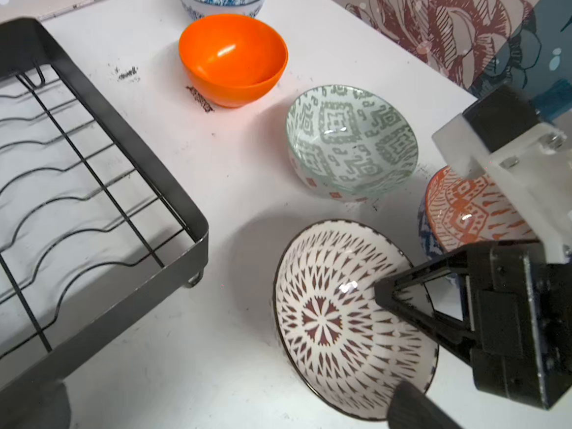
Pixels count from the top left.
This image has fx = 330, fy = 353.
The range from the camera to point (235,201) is 313 millimeters.
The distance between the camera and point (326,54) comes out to 454 millimeters.
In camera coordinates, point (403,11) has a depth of 546 millimeters.
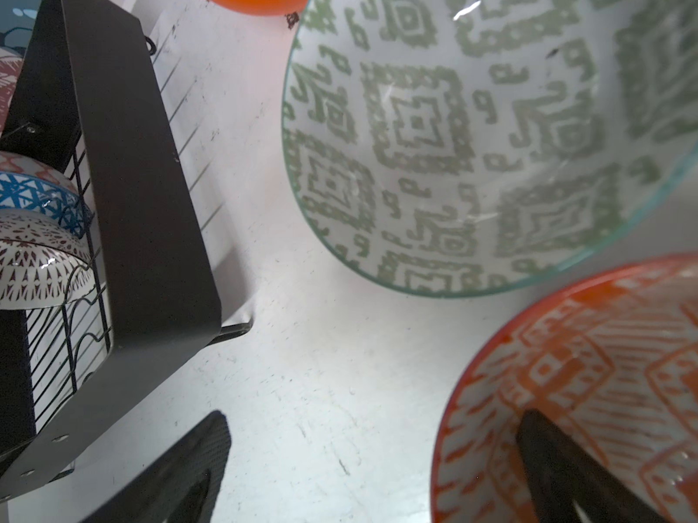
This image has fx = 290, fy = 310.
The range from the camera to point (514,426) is 94 millimeters.
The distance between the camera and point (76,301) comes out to 341 millimeters.
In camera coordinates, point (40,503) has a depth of 446 millimeters.
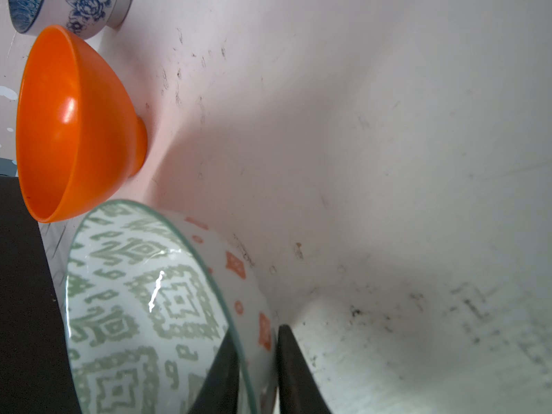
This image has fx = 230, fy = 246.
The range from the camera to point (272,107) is 122 millimeters.
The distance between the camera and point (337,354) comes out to 107 millimeters.
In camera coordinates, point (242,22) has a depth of 131 millimeters.
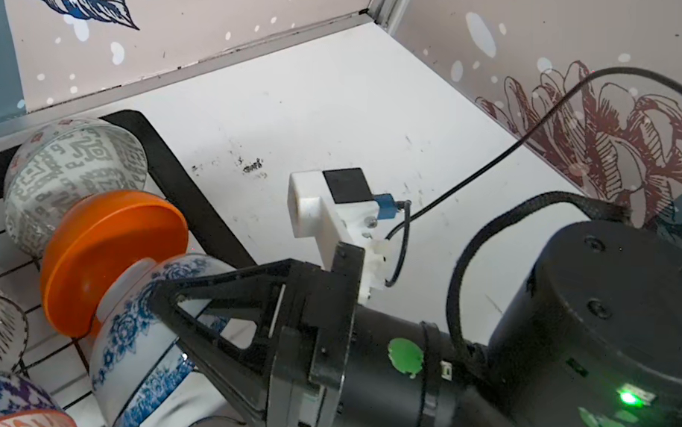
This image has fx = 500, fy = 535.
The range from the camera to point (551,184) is 672 millimeters.
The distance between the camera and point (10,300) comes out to 274 millimeters.
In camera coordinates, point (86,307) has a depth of 338 millimeters.
